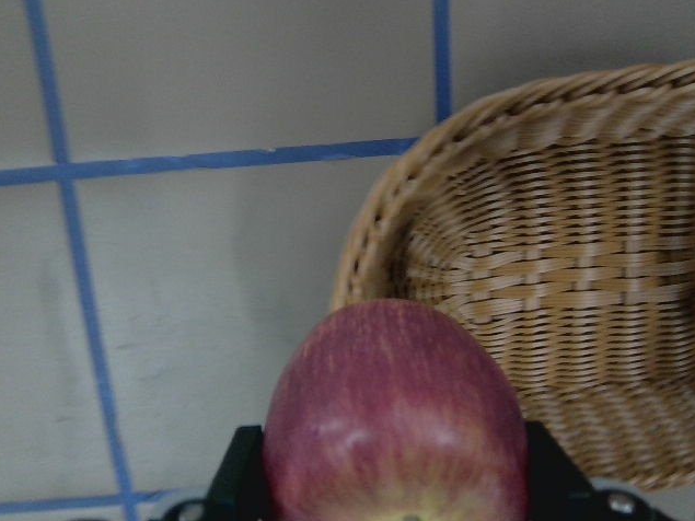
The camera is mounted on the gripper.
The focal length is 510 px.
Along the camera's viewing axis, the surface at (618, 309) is 33.6cm out.
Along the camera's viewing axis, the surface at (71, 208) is 31.7cm out.
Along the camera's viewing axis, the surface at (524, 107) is 24.6cm out.
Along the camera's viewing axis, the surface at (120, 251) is 32.5cm out.
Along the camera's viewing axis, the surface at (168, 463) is 36.5cm out.
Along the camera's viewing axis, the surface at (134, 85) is 30.0cm out.
